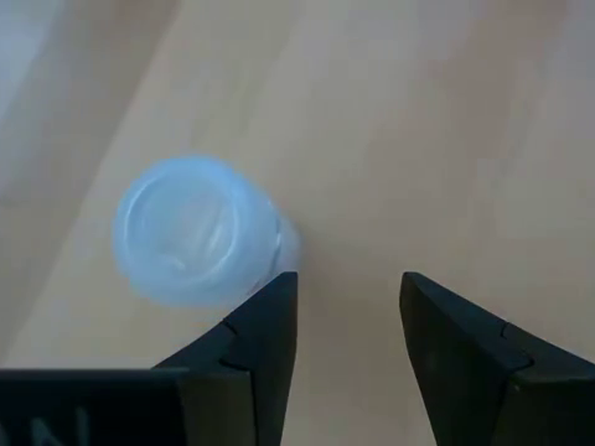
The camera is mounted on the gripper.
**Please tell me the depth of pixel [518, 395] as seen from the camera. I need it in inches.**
approx. 2.0 in

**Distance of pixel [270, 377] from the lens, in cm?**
approx. 7.6 cm

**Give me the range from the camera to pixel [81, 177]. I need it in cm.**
approx. 15.6 cm

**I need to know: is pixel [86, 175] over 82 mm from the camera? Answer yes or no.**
yes

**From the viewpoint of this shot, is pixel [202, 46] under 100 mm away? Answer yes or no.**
no

